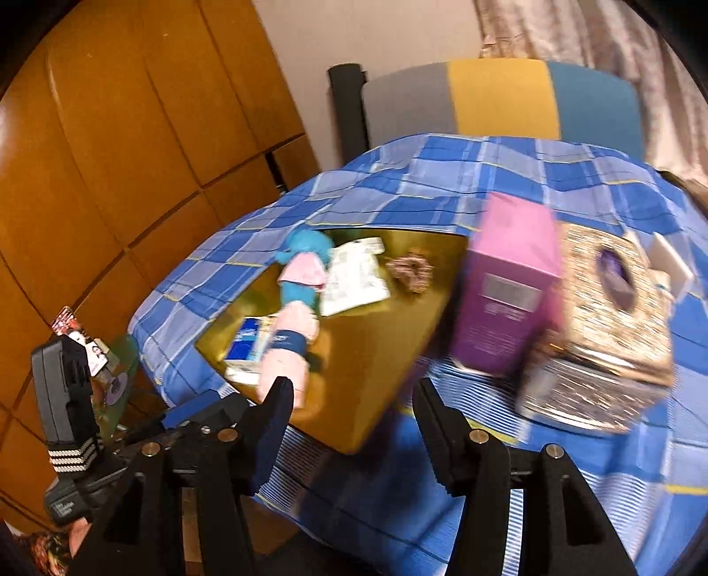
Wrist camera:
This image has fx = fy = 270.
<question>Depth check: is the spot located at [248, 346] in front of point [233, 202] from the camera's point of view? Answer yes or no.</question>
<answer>yes</answer>
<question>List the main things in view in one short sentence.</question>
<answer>A gold tray holding a white packet, a scrunchie, a small blue and white box and pink and blue items sits on a bed beside a pink-purple box and a shiny decorative box, with wooden panels, a curtain and black gripper parts also in view.</answer>
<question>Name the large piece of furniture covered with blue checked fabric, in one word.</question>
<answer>Bed</answer>
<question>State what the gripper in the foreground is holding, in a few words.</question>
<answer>Nothing; its jaws are empty.</answer>
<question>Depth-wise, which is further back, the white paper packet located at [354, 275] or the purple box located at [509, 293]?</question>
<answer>the white paper packet</answer>
